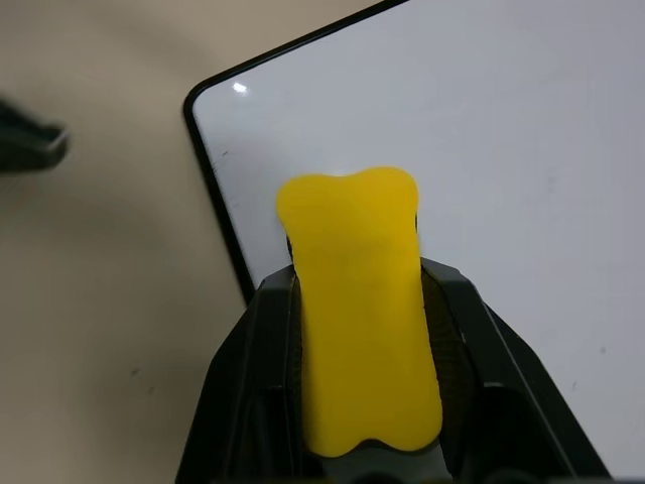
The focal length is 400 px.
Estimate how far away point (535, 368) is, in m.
0.06
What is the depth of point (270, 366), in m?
0.06
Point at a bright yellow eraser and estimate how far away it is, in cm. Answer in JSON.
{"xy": [370, 387], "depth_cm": 7.9}
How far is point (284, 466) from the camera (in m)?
0.06
